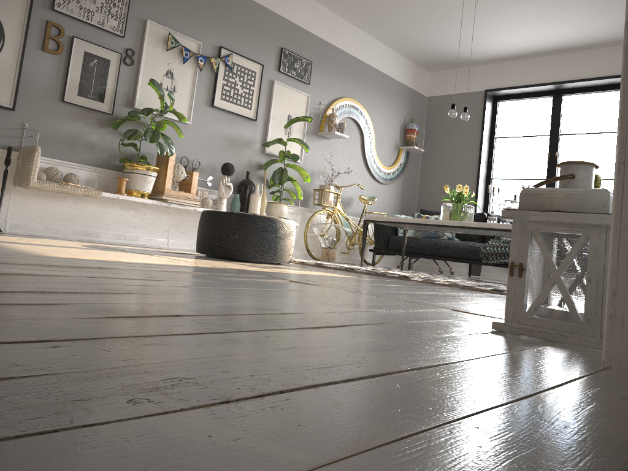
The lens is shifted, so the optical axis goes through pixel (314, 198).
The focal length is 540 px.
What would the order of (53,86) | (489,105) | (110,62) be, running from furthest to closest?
1. (489,105)
2. (110,62)
3. (53,86)

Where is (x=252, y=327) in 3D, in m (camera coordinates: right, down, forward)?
(-0.12, 0.24, 1.02)

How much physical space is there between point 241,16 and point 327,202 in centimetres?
221

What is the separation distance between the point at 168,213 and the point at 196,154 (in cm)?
63

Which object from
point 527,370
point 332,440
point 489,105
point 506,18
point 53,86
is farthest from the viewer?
point 489,105

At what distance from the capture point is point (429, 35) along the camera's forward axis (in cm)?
692

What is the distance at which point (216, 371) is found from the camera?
2.13 ft

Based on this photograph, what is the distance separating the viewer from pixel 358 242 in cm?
676

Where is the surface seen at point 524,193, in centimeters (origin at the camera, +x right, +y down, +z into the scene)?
(57, -1, 147)

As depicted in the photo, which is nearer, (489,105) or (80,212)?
(80,212)

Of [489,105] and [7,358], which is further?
[489,105]

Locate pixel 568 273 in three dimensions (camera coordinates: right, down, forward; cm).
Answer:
(65, 19, 138)

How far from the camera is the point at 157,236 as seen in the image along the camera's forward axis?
4871mm

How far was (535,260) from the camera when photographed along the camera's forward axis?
144cm

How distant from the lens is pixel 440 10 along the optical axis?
6188 mm

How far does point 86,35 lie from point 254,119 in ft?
6.07

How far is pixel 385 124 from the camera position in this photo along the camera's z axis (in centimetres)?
748

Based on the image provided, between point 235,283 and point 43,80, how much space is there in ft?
9.84

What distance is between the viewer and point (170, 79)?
193 inches

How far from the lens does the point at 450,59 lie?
7.67 metres

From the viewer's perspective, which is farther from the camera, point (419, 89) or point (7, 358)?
point (419, 89)

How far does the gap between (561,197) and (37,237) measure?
367cm

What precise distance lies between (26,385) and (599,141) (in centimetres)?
3994
